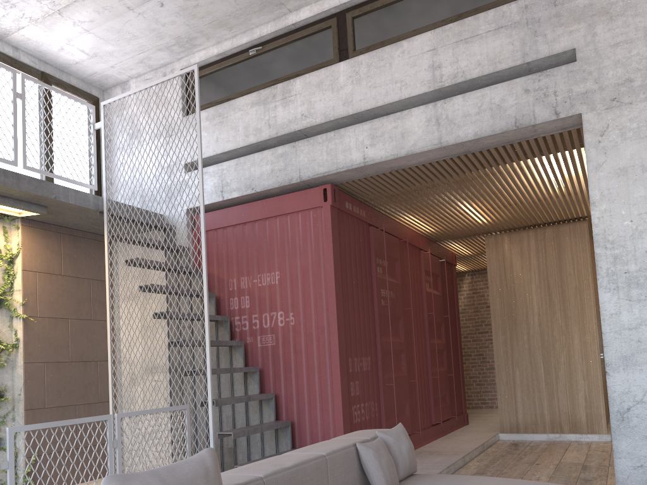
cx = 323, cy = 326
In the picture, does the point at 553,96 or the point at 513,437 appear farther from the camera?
the point at 513,437

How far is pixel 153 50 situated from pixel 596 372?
7.25m

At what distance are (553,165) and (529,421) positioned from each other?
13.3ft

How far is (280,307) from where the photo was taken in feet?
20.0

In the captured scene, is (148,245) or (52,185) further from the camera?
(148,245)

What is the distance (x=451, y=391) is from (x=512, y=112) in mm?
5325

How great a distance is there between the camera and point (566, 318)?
8.17 meters

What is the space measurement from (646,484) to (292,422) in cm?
328

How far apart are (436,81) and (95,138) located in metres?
3.62

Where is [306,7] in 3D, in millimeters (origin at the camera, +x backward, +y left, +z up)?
(-5909, 185, 3400)

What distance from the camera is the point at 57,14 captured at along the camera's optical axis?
5.81 meters

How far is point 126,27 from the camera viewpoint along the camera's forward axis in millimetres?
6093

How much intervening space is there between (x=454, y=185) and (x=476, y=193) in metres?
0.50

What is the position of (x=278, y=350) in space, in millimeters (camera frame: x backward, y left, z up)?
(-6068, 495, -266)

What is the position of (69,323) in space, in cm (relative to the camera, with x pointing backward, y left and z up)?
(-644, 296, 3)

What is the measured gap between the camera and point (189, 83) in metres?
6.77

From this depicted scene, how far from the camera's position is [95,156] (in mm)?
5965

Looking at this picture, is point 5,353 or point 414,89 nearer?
point 414,89

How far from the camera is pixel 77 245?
663cm

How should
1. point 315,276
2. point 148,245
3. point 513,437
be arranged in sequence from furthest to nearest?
point 513,437
point 148,245
point 315,276

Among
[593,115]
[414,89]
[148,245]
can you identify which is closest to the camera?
[593,115]

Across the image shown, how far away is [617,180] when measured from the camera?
4427 millimetres

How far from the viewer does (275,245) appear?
614 cm
